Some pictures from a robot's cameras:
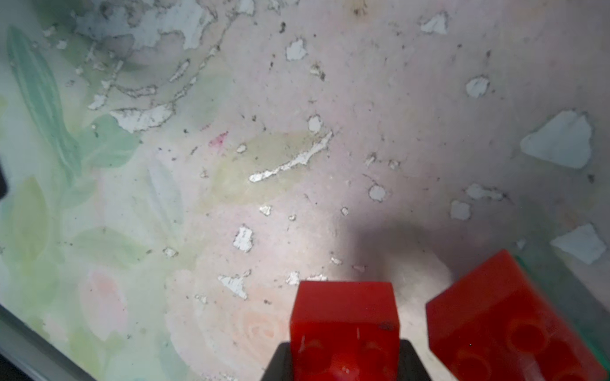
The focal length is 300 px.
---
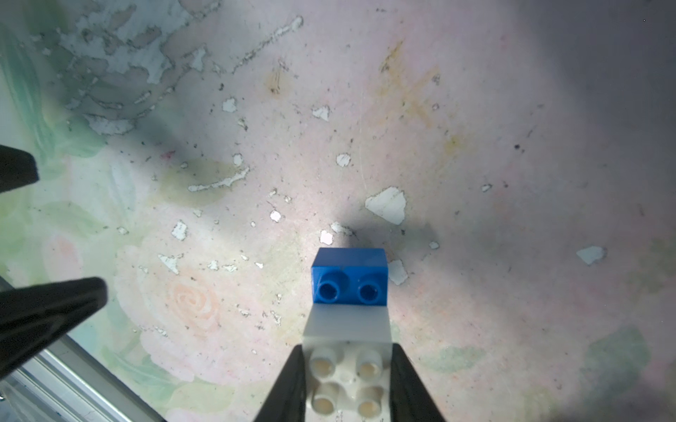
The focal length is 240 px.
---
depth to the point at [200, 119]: 5.1 in
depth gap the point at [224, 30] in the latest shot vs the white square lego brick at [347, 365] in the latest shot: 1.3 in
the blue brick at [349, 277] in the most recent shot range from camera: 3.8 in
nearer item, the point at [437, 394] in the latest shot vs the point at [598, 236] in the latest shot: The point at [598, 236] in the latest shot
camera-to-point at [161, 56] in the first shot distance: 5.1 in
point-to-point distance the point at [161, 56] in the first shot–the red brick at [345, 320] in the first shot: 4.7 in
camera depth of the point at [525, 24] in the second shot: 3.9 in
